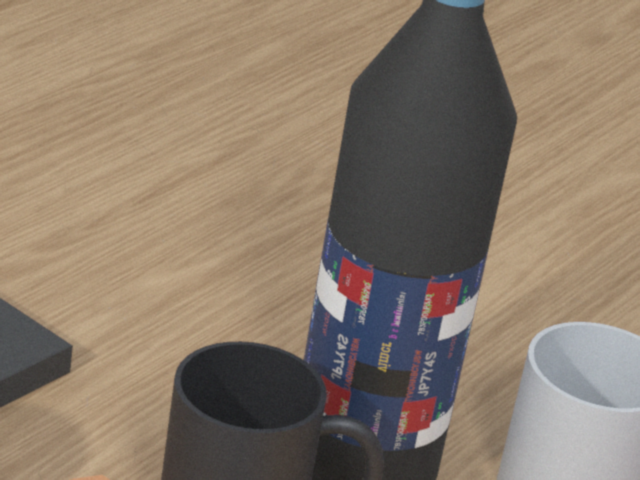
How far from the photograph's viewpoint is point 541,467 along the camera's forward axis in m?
1.078

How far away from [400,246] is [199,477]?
156 millimetres

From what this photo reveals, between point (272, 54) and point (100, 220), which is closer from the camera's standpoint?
point (100, 220)

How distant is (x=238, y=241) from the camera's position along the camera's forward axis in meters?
1.315

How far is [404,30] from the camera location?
3.242 ft

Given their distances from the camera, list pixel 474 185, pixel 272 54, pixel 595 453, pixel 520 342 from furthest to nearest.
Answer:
pixel 272 54 → pixel 520 342 → pixel 595 453 → pixel 474 185

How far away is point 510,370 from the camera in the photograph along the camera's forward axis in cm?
123.1

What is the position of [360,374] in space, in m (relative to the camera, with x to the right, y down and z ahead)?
(0.022, 0.072, 1.052)

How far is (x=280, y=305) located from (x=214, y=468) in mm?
282

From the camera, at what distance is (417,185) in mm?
988

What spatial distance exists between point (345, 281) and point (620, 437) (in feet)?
0.565

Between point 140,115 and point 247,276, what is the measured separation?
0.219 meters

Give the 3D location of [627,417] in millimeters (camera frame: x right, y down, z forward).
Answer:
(165, 95, 1049)

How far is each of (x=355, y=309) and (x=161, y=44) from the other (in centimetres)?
56.6

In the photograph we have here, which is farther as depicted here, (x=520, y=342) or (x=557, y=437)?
(x=520, y=342)

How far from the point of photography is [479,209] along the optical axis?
3.308 feet

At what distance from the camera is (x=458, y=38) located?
97.3cm

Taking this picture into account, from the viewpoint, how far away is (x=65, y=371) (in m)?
1.156

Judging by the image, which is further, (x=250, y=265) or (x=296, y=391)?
(x=250, y=265)

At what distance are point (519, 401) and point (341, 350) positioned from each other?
0.110 metres

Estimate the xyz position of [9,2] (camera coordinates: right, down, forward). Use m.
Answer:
(-0.250, -0.191, 1.573)

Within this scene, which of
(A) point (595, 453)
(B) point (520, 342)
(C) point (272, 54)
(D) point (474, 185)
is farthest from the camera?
(C) point (272, 54)

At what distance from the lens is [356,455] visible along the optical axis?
107.9 cm
